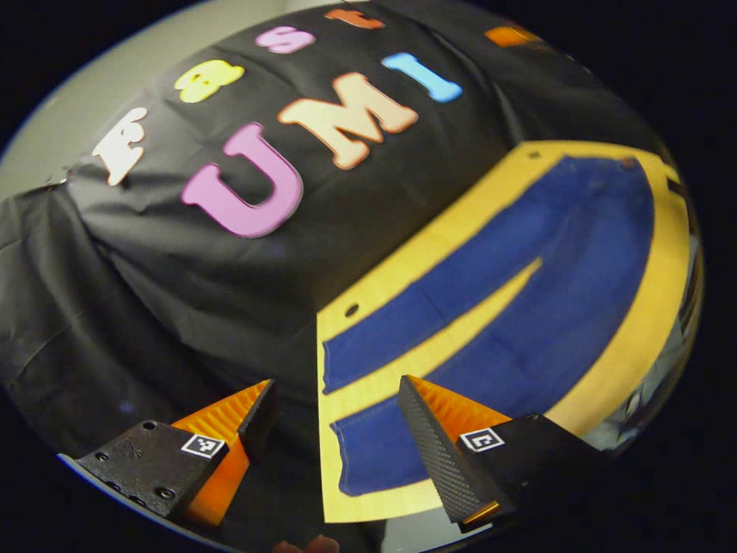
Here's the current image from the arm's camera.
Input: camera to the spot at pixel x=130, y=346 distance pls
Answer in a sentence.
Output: The camera is separated from the spot at pixel x=130, y=346 by 0.438 meters.
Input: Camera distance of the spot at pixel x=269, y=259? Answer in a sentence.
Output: The estimated depth of the spot at pixel x=269, y=259 from the camera is 0.702 meters.
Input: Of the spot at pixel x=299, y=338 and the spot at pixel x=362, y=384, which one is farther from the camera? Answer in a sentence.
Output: Checking the spot at pixel x=362, y=384 against the spot at pixel x=299, y=338, the farther from the camera turns out to be the spot at pixel x=299, y=338.
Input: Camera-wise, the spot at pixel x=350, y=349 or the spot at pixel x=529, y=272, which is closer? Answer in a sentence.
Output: Looking at the spot at pixel x=350, y=349 and the spot at pixel x=529, y=272, the camera sits closer to the spot at pixel x=529, y=272.
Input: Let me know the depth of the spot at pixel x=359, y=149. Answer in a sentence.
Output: As far as I can tell, the spot at pixel x=359, y=149 is 0.638 meters from the camera.
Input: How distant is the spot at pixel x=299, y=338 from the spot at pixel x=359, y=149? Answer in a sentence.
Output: Measured in 3D, the distance from the spot at pixel x=359, y=149 to the spot at pixel x=299, y=338 is 0.770 meters.
